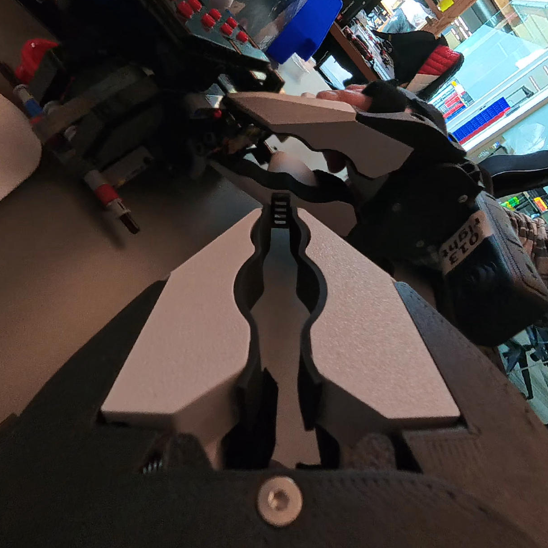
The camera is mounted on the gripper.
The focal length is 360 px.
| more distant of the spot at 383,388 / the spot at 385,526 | spot at 383,388 |
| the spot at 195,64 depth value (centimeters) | 14.2 |
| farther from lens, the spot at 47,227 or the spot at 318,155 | spot at 318,155 |
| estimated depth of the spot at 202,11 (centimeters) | 14.3 |
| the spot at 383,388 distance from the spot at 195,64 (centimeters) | 13.9 |
